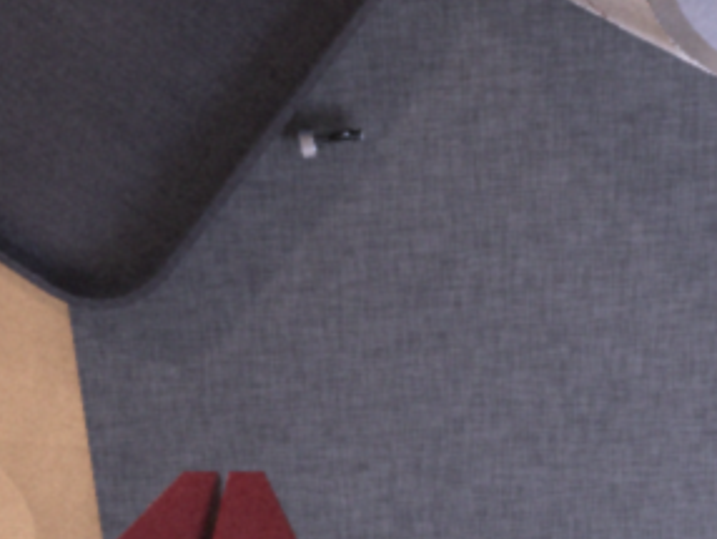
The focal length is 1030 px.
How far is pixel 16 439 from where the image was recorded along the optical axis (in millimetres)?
375

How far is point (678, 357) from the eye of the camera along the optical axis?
374mm

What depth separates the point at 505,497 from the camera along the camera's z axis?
0.39m

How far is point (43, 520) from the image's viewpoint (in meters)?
0.39

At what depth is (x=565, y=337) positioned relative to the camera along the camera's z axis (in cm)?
36.9

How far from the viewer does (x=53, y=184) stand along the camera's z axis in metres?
0.34

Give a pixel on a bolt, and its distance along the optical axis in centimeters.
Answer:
(324,141), 33.2 centimeters

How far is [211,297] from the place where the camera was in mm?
357
